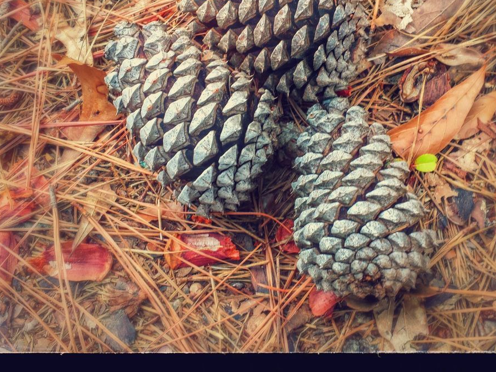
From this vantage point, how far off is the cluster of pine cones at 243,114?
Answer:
Roughly 379 mm from the viewpoint.
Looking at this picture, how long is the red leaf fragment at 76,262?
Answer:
I'd say 43 mm.
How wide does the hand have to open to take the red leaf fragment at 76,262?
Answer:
About 21 mm across.
